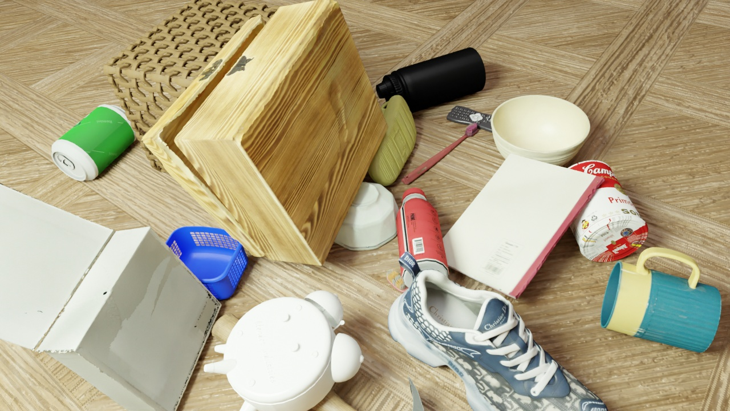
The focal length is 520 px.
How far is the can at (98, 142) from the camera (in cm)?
95.9
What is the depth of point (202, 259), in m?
0.716
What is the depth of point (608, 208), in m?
0.683
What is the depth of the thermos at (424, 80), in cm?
98.8
